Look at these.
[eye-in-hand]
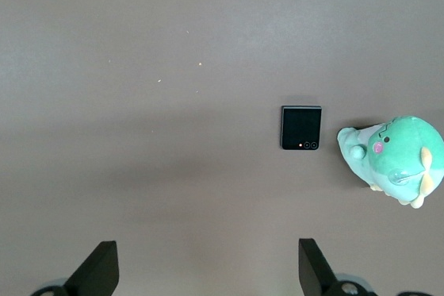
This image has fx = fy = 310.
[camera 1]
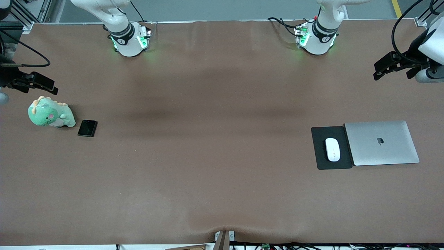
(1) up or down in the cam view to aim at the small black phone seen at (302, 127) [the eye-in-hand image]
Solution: up
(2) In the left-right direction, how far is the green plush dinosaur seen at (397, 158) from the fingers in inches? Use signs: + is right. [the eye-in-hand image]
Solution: 9.8
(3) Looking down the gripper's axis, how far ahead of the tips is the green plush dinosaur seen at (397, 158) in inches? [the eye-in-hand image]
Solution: 10.2
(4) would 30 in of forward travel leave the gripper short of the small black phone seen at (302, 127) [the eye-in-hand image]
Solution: No
